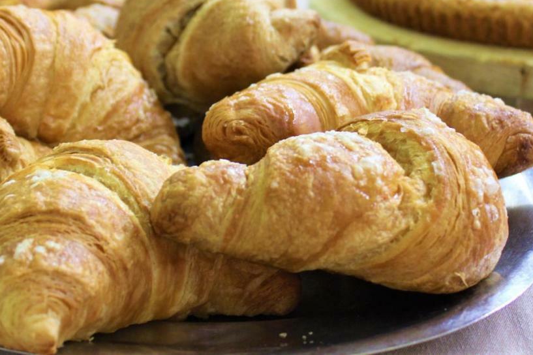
the croissant located at (352, 205) end-to-end length ... 15.5 cm.
